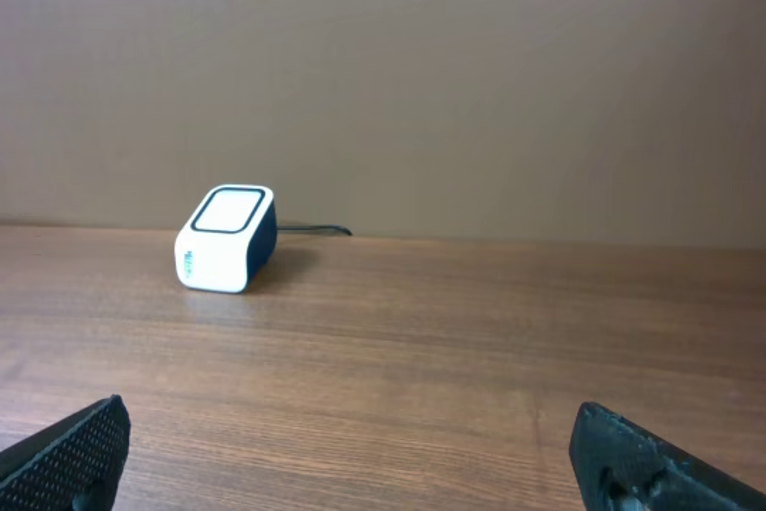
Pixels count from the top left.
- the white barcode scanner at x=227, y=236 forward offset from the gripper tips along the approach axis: 0.39m
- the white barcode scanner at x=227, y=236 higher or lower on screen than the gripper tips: higher
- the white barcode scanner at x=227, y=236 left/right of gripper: left
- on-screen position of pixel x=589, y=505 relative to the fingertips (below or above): below
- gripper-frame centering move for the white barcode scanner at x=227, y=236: 0.14m to the left; 0.12m down
